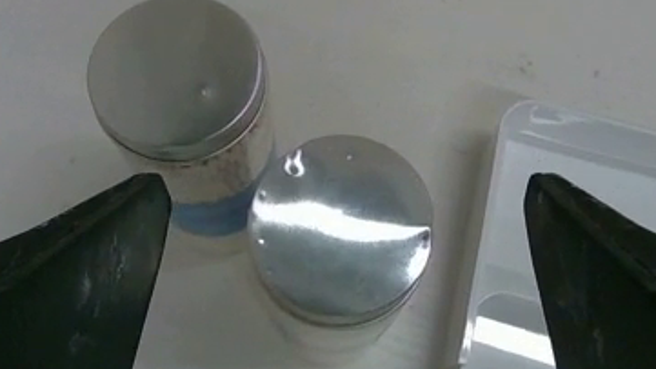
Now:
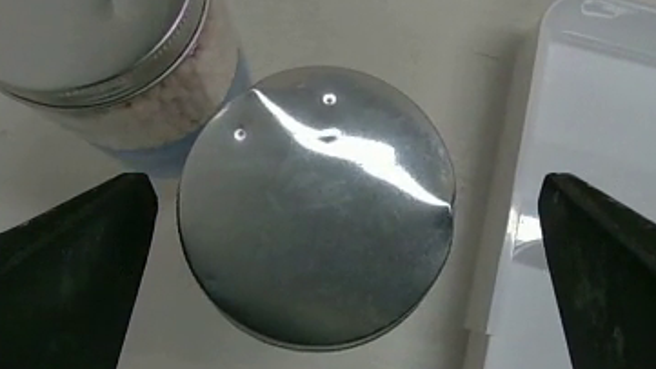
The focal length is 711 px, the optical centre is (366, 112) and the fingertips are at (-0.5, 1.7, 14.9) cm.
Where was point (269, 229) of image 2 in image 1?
[309, 239]
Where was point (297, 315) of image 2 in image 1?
[326, 296]
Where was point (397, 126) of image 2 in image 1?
[395, 173]
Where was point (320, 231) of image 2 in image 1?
[343, 242]
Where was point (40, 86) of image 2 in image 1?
[150, 142]
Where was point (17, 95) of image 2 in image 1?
[129, 148]
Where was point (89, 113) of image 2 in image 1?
[177, 167]
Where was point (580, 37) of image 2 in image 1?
[532, 136]
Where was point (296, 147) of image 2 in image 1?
[328, 184]
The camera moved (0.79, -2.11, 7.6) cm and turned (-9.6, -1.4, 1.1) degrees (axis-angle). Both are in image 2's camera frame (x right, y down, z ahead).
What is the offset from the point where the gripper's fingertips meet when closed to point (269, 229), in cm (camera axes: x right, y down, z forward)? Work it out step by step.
In image 1: (309, 239)
Lens distortion: small
Without the rotation = (309, 239) rotated by (9.6, 1.4, -1.1) degrees = (329, 119)
Shift in y = 119 − 229 = -110 px
Pixels from centre = 119 − 112 = 7 px
Depth = (focal length × move down − pixels from centre × move ahead) / shift = (711 × (-2.11) − 7 × 7.6) / (-110) = (-1500.21 − 53.2) / (-110) = -1553.41 / (-110) = 14.1 cm
Right of the camera = (x − centre x) × depth / focal length = (269 − 366) × 14.1 / 711 = -1.9 cm
Down from the camera = (y − centre y) × depth / focal length = (229 − 112) × 14.1 / 711 = 2.3 cm
Offset = (right, down, depth) − fingertips = (-1.9, 2.3, 14.1) − (-0.5, 1.7, 14.9) = (-1.4, 0.6, -0.8) cm
Would closing now pinch that exact spot? yes
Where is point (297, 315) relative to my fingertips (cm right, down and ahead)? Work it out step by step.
In image 1: (326, 296)
Lens distortion: small
Without the rotation = (326, 296) rotated by (9.6, 1.4, -1.1) degrees = (347, 173)
Shift in y = 173 − 315 = -142 px
Pixels from centre = 173 − 112 = 61 px
Depth = (focal length × move down − pixels from centre × move ahead) / shift = (711 × (-2.11) − 61 × 7.6) / (-142) = (-1500.21 − 463.6) / (-142) = -1963.81 / (-142) = 13.8 cm
Right of the camera = (x − centre x) × depth / focal length = (297 − 366) × 13.8 / 711 = -1.3 cm
Down from the camera = (y − centre y) × depth / focal length = (315 − 112) × 13.8 / 711 = 3.9 cm
Offset = (right, down, depth) − fingertips = (-1.3, 3.9, 13.8) − (-0.5, 1.7, 14.9) = (-0.8, 2.2, -1.1) cm
Would closing now pinch that exact spot? maybe
